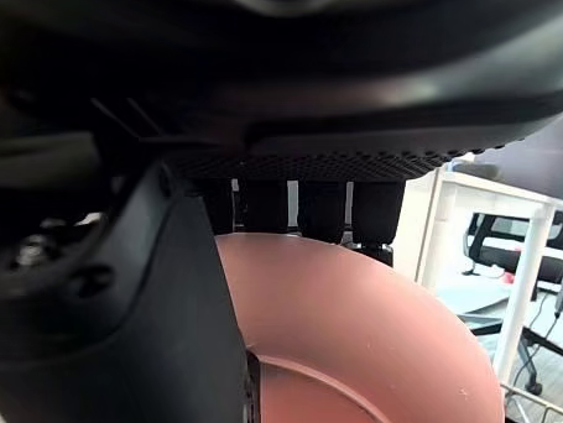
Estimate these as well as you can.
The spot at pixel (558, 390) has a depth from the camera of 47.2 inches.
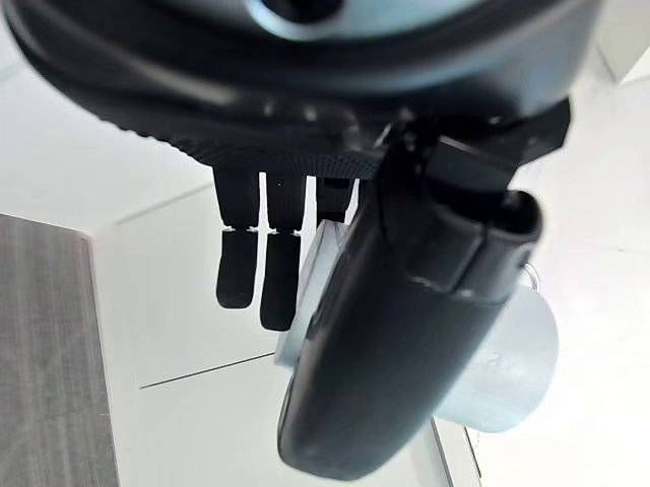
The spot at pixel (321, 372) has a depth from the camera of 2.9 inches.
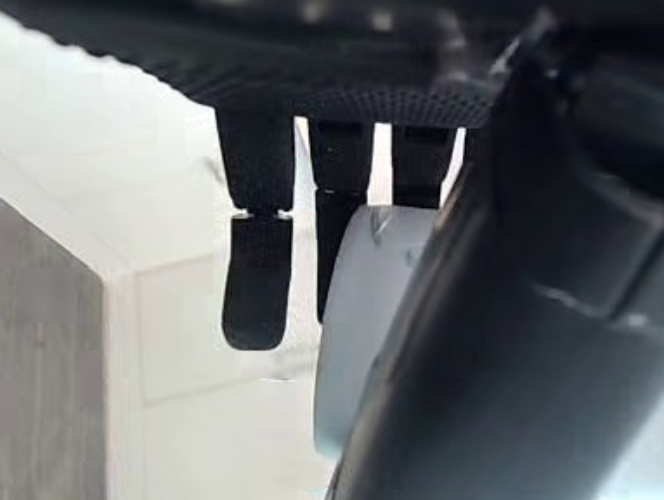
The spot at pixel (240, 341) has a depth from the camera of 6.3 inches.
